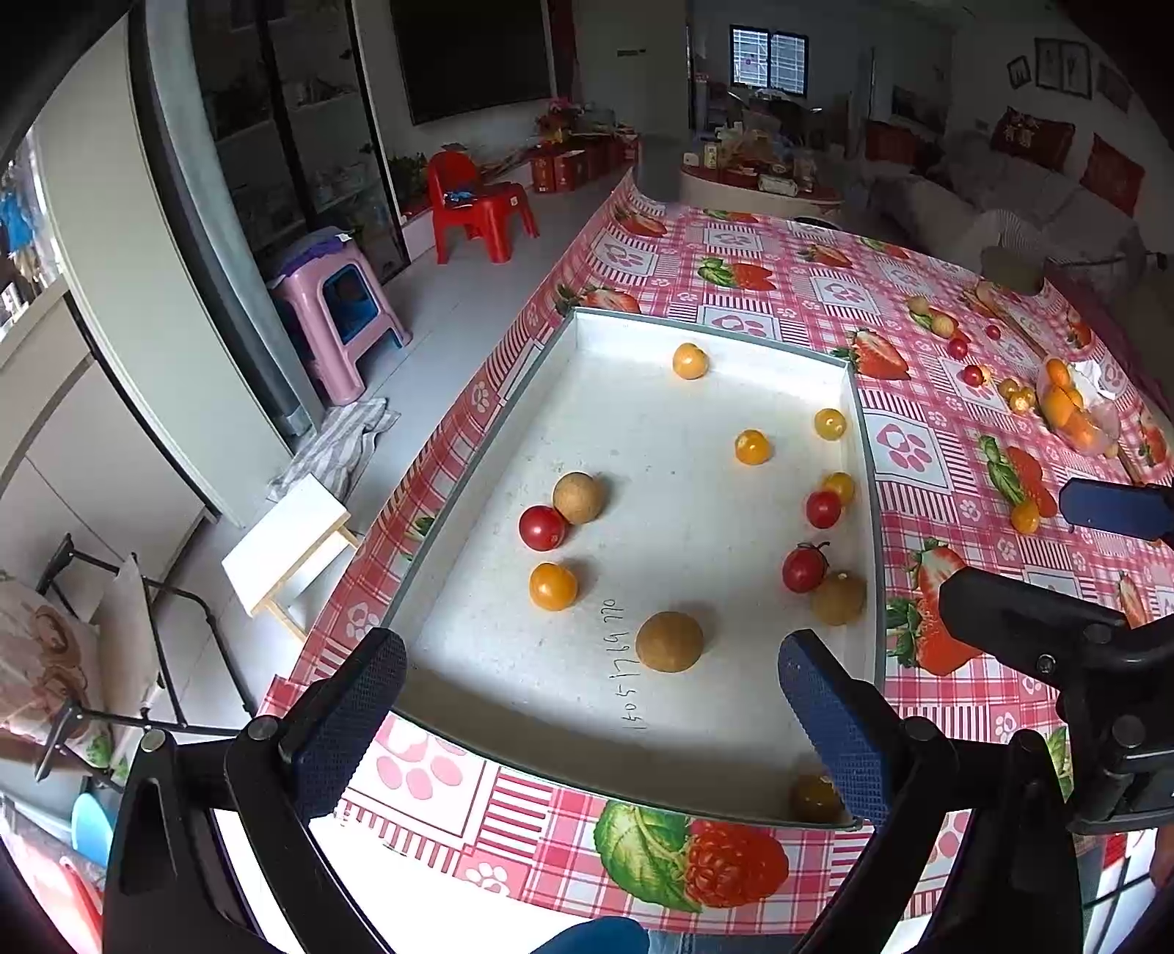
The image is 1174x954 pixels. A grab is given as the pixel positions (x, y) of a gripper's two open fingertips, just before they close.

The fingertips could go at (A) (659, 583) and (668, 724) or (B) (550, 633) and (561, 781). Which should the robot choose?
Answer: A

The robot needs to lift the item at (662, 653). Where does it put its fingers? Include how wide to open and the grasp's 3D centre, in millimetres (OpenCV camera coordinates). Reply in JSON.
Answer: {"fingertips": [[614, 630], [721, 669]], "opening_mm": 50, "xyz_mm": [33, 65, 189]}

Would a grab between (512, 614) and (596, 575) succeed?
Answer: Yes

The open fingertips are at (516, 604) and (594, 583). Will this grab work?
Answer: Yes

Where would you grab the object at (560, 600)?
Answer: [[511, 605], [599, 585]]

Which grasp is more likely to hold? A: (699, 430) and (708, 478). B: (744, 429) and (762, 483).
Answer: B

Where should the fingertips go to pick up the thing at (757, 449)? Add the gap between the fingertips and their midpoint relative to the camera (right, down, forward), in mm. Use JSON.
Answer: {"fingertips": [[715, 438], [786, 471]], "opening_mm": 48, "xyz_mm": [95, -28, 258]}

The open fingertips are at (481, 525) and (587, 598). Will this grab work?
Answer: No

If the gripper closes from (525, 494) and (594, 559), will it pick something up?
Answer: Yes

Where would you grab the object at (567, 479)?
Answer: [[535, 498], [591, 547]]

